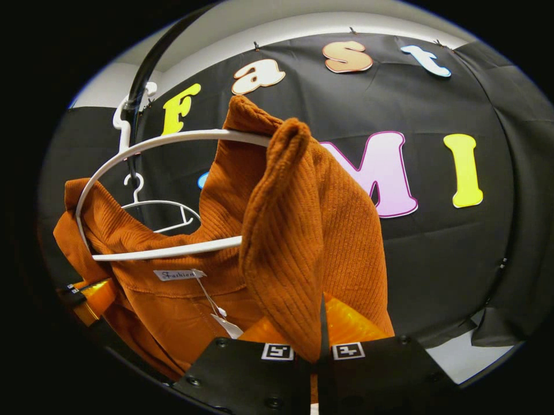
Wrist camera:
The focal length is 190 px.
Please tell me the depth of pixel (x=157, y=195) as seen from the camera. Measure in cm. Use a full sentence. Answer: The z-distance from the camera to pixel (x=157, y=195) is 76.4 cm.
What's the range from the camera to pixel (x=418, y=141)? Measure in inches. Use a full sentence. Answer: Pixel (x=418, y=141) sits 16.9 in from the camera.
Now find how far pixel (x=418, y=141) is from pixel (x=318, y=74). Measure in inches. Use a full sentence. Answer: The direct distance between pixel (x=318, y=74) and pixel (x=418, y=141) works out to 19.4 in.
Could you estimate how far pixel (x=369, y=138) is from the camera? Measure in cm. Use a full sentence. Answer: Pixel (x=369, y=138) is at a depth of 48.4 cm.
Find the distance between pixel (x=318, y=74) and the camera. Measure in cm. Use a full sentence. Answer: The estimated depth of pixel (x=318, y=74) from the camera is 54.5 cm.
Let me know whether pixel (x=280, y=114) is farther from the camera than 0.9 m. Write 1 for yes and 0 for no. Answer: 0
